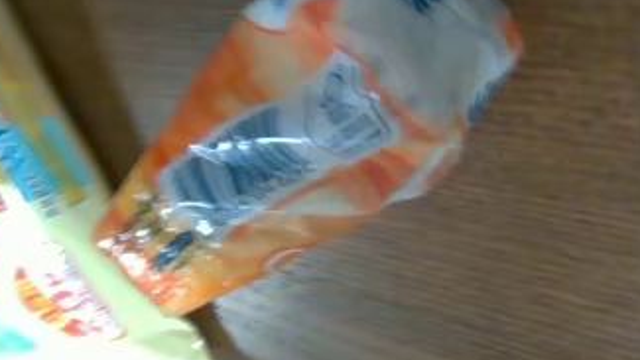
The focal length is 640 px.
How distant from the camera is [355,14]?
3.46 inches

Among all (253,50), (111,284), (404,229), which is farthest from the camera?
(111,284)

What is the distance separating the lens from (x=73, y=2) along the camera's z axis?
0.581 feet

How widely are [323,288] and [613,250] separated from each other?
73 millimetres

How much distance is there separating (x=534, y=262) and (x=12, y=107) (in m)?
0.14

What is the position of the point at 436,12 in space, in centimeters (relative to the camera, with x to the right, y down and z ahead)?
(1.7, -2.4, 9.4)

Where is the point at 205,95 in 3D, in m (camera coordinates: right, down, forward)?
(-0.018, -0.014, 0.103)

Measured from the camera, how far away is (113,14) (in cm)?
17.1

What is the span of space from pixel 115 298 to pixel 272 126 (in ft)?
0.42

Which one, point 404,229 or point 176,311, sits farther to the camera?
point 404,229

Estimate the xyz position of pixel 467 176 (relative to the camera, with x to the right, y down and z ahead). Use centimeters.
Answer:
(3.1, -0.1, 13.5)

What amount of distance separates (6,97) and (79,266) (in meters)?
0.05

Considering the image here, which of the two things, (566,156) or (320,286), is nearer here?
(566,156)

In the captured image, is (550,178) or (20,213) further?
(20,213)

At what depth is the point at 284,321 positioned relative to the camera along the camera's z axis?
18.3cm

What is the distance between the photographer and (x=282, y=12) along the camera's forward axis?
9.4 cm

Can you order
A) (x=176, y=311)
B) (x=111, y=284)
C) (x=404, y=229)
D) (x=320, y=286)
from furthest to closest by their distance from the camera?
(x=111, y=284)
(x=320, y=286)
(x=404, y=229)
(x=176, y=311)

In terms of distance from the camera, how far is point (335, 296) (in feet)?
0.55

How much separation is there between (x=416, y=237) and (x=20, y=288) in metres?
0.14

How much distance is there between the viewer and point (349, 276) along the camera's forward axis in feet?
0.54

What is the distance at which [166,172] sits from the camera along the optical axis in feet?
0.35

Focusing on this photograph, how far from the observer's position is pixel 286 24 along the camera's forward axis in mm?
93

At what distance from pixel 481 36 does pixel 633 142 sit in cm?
4.0
